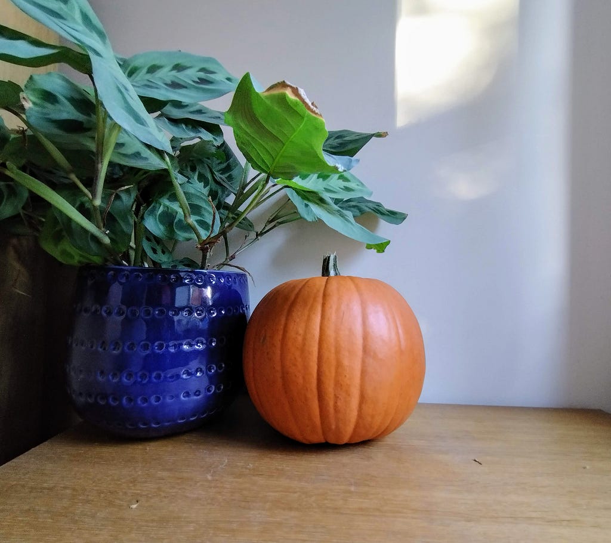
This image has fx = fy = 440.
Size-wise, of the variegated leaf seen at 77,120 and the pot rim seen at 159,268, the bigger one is the pot rim.
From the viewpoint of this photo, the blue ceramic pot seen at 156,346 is 393 mm away.
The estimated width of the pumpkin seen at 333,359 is 162 mm.
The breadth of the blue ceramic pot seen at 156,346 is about 164 mm.
